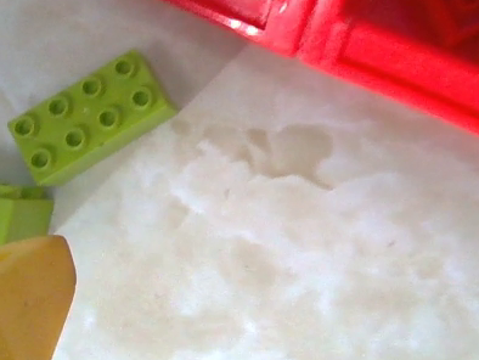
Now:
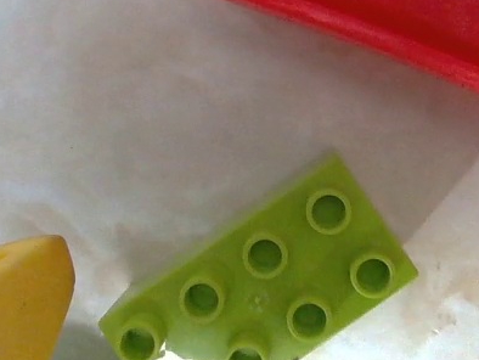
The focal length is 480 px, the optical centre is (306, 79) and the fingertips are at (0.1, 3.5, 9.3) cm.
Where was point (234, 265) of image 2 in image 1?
[75, 92]
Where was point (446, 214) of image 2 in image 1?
[204, 96]
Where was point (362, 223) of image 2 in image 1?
[140, 76]
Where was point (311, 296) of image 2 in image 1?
[110, 107]
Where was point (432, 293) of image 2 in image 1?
[192, 139]
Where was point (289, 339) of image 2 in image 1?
[98, 129]
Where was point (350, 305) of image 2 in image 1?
[130, 114]
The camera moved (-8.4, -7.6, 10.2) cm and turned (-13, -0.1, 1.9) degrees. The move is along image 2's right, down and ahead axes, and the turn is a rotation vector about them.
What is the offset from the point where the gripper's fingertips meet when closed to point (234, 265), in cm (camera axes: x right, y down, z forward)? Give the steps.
Same point in image 1: (75, 92)
Lens distortion: small
Without the rotation = (75, 92) rotated by (13, 0.1, -1.9) degrees = (71, -10)
Disparity in y = -10 - 265 = -275 px
Pixels from centre = -10 - 79 = -89 px
Depth = (focal length · move down - pixels from centre · move ahead) / disparity = (480 · (-7.6) - (-89) · 10.2) / (-275) = (-3648 - (-907.8)) / (-275) = -2740.2 / (-275) = 10.0 cm
Right of the camera = (x - centre x) · depth / focal length = (234 - 306) · 10.0 / 480 = -1.5 cm
Down from the camera = (y - centre y) · depth / focal length = (265 - 79) · 10.0 / 480 = 3.9 cm
From the fingertips = (right, down, depth) - fingertips = (-1.5, 3.9, 10.0) - (0.1, 3.5, 9.3) = (-1.6, 0.4, 0.7) cm
Between the fingers? yes
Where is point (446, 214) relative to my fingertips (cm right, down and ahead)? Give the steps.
Same point in image 1: (204, 96)
Lens distortion: small
Without the rotation = (204, 96) rotated by (13, 0.1, -1.9) degrees = (202, -11)
Disparity in x = 202 - 446 = -244 px
Pixels from centre = 202 - 306 = -104 px
Depth = (focal length · move right - pixels from centre · move ahead) / disparity = (480 · (-8.4) - (-104) · 10.2) / (-244) = (-4032 - (-1060.8)) / (-244) = -2971.2 / (-244) = 12.2 cm
Right of the camera = (x - centre x) · depth / focal length = (446 - 306) · 12.2 / 480 = 3.6 cm
Down from the camera = (y - centre y) · depth / focal length = (214 - 79) · 12.2 / 480 = 3.4 cm
From the fingertips = (right, down, depth) - fingertips = (3.6, 3.4, 12.2) - (0.1, 3.5, 9.3) = (3.5, -0.1, 2.9) cm
Between the fingers? no
